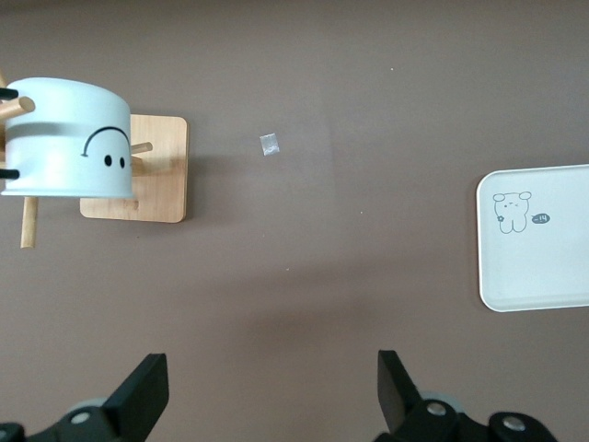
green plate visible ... No.
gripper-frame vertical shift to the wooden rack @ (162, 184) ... 0.090 m up.
